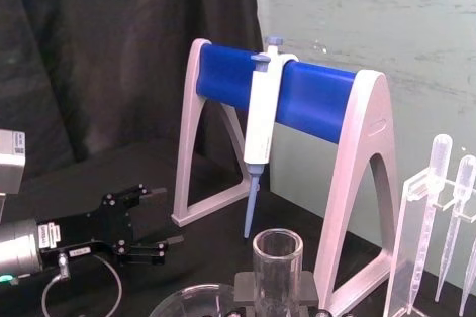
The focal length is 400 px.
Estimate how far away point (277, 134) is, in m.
1.083
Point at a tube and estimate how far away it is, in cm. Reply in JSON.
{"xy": [277, 245], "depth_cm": 14.5}
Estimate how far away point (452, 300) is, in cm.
46.6
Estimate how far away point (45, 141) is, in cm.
79.9
